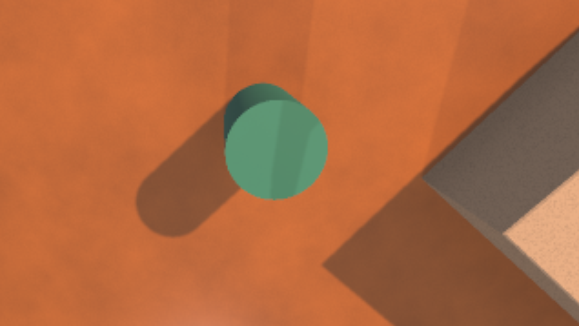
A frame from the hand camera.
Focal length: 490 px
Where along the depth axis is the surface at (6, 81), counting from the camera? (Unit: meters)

0.244

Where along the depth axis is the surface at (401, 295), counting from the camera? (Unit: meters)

0.307

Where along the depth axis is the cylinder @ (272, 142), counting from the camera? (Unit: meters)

0.197

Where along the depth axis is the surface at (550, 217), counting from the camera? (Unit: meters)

0.211

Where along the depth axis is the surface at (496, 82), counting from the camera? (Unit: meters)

0.283

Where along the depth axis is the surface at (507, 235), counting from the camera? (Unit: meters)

0.211

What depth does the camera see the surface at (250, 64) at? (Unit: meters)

0.262

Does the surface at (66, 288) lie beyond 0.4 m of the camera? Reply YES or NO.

NO

